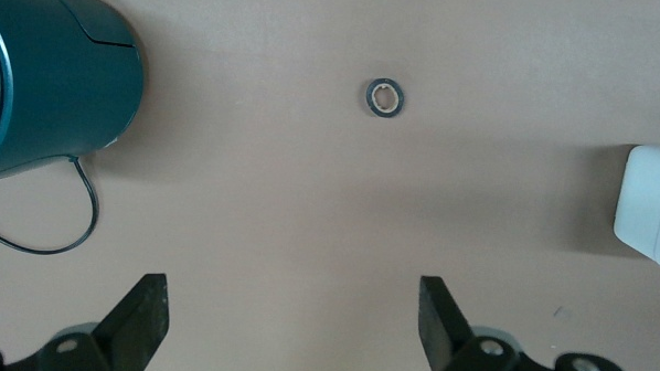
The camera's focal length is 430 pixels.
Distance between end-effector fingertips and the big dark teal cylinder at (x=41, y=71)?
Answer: 14.8 inches.
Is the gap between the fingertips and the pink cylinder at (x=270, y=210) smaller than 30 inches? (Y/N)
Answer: Not visible.
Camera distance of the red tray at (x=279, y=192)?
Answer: Red tray not visible.
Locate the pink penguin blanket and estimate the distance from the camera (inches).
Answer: Not in the image.
